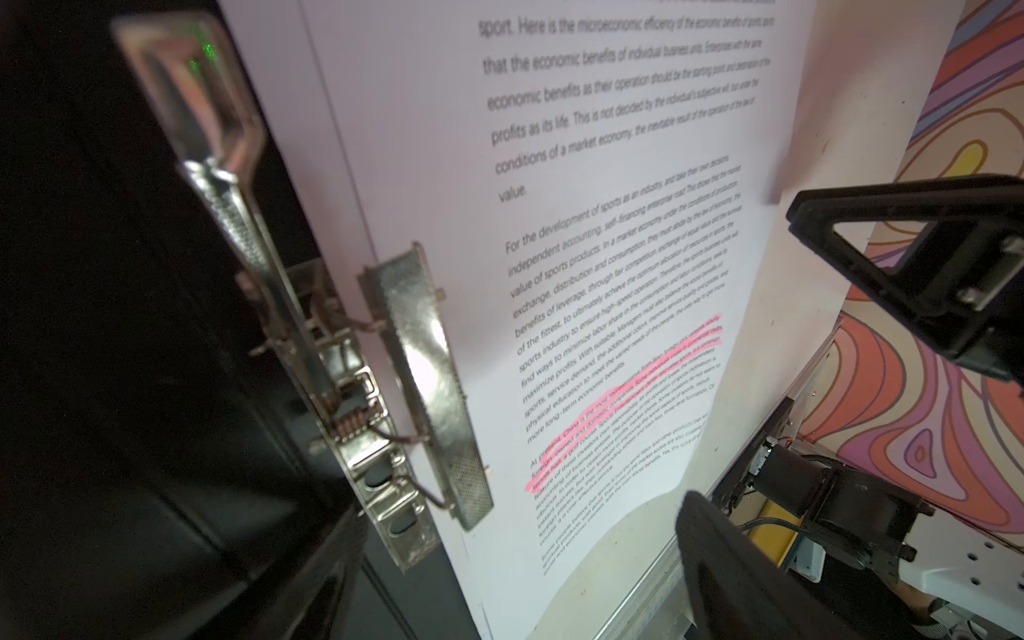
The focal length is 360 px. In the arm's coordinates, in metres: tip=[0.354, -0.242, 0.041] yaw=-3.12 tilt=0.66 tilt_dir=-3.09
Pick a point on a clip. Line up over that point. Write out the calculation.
Clip: pixel (427, 388)
Spot straight below the gripper: (455, 453)
Error right in the picture ≈ -0.016 m
Error up in the picture ≈ 0.044 m
Picture right, in the arm's axes = (cos(yaw), sin(yaw)) = (cos(-3.12), sin(-3.12)) = (-1.000, -0.022)
Picture up, in the arm's axes = (-sin(yaw), cos(yaw)) = (0.022, -1.000)
Move = error right · picture right + error up · picture up = -0.016 · (-1.000, -0.022) + 0.044 · (0.022, -1.000) = (0.017, -0.044) m
New position = tip + move = (0.354, -0.242) + (0.017, -0.044) = (0.371, -0.286) m
Distance to move = √(0.017² + (-0.044)²) = 0.047 m
Already lined up (within 0.02 m)? 0.047 ≥ 0.02, so no
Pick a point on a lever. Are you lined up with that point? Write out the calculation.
Lever: pixel (238, 211)
Spot straight below the gripper: (455, 453)
Error right in the picture ≈ -0.037 m
Error up in the picture ≈ 0.076 m
Picture right, in the arm's axes = (cos(yaw), sin(yaw)) = (cos(-3.12), sin(-3.12)) = (-1.000, -0.022)
Picture up, in the arm's axes = (-sin(yaw), cos(yaw)) = (0.022, -1.000)
Move = error right · picture right + error up · picture up = -0.037 · (-1.000, -0.022) + 0.076 · (0.022, -1.000) = (0.039, -0.075) m
New position = tip + move = (0.354, -0.242) + (0.039, -0.075) = (0.393, -0.317) m
Distance to move = √(0.039² + (-0.075)²) = 0.085 m
Lined up (within 0.02 m)? 0.085 ≥ 0.02, so no
